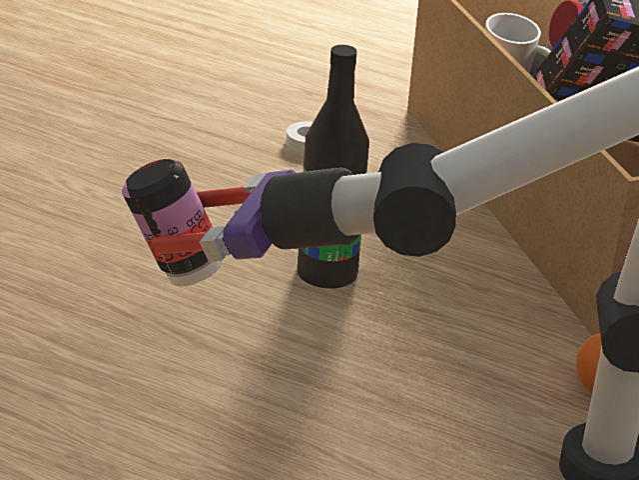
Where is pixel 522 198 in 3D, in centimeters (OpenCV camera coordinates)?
(25.8, -5.3, 190.5)

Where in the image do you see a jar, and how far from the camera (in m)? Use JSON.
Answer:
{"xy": [170, 215], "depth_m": 1.411}

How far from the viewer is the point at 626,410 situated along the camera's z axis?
58.68 inches

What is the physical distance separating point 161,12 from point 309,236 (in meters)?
1.222

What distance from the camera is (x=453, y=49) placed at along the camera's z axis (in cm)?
204.7

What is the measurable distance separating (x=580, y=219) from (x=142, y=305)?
1.729ft

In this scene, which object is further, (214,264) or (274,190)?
(214,264)

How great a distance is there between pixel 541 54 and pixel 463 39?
145 millimetres

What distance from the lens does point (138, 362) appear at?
5.515ft

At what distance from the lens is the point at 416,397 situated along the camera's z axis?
5.438 ft

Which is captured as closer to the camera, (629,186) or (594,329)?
(629,186)

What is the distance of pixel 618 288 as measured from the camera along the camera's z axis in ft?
4.729

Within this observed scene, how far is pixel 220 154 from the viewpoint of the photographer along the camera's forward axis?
208.7 cm

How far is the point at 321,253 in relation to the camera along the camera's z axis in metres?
1.800

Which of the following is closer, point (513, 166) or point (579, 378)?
point (513, 166)

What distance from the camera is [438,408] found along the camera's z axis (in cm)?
164.4

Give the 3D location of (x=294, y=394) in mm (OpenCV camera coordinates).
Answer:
(-28, 170, 1649)

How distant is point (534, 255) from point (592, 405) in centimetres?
40.6
